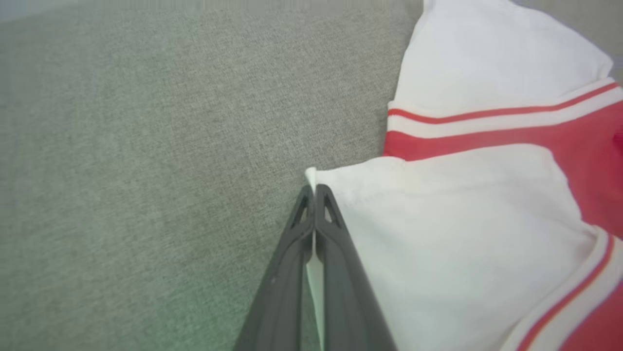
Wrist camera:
Between the point at (229, 323) and the point at (379, 16), how far is it? (Unit: cm)
Roughly 20.6 centimetres.
Checking: how far is the point at (364, 190) from the point at (570, 283)? (Unit: cm)
Roughly 9.9 centimetres.
If I drew a straight line from the point at (419, 105) to the point at (205, 285), how long would it be? (Unit: cm)
Roughly 14.1 centimetres.
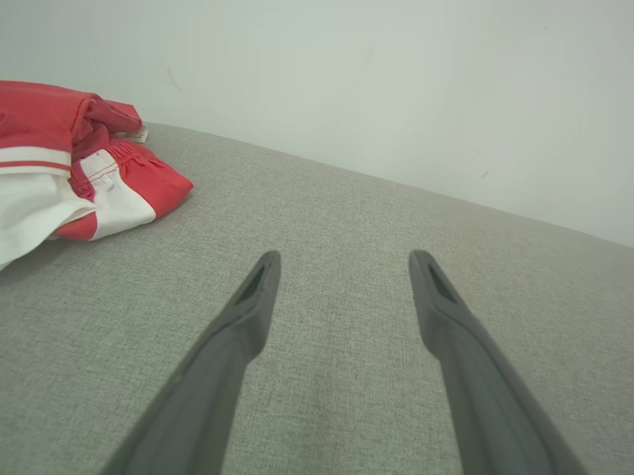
Between the point at (542, 355) and the point at (302, 282), how far is it? (Unit: cm)
Roughly 18.9 centimetres.
Checking: how far is the point at (87, 244) from the point at (390, 168)? (Unit: cm)
Roughly 49.6 centimetres.
If I drew a straight line from the point at (180, 224) to the point at (366, 254), how long would it be? (Unit: cm)
Roughly 15.6 centimetres.
